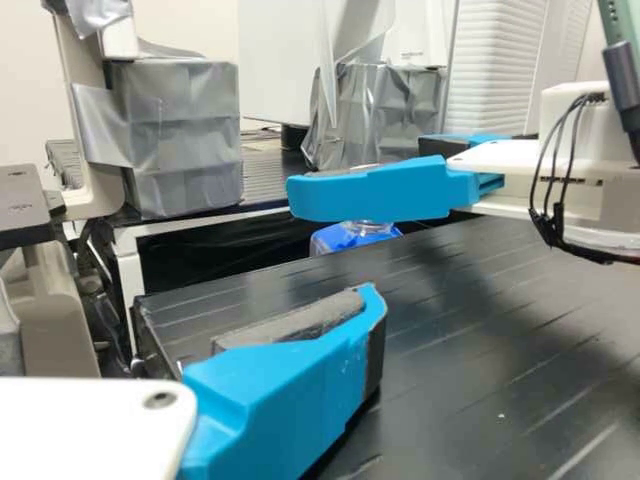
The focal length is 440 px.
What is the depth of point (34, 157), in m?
0.921
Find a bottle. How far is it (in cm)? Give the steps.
Pixel: (355, 237)
Edge pixels: (310, 243), (394, 224)
Apparent size = √((394 - 310)² + (243 - 224)²) = 86 px
Real size ≈ 7.0 cm
Distance = focal length × real size / apparent size = 440 × 7.0 / 86 = 35.8 cm
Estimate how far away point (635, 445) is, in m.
0.140
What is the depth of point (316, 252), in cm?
36.0
